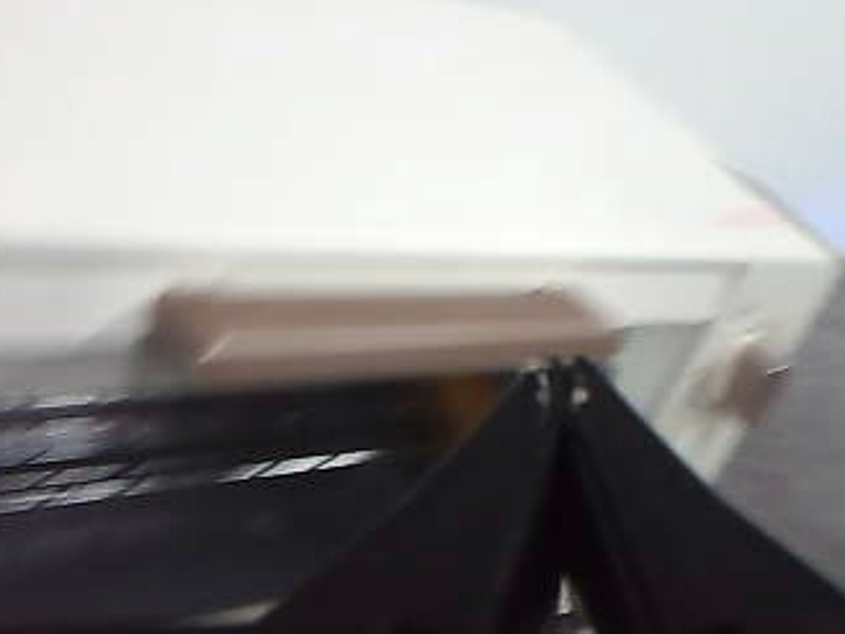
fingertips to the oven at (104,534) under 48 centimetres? Yes.
